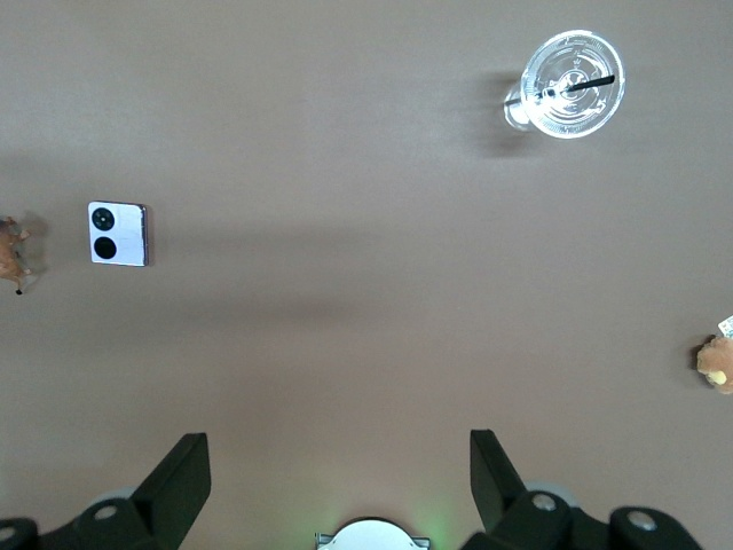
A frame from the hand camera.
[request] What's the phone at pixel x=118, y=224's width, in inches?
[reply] 3.1 in
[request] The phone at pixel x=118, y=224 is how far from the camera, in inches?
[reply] 23.6 in
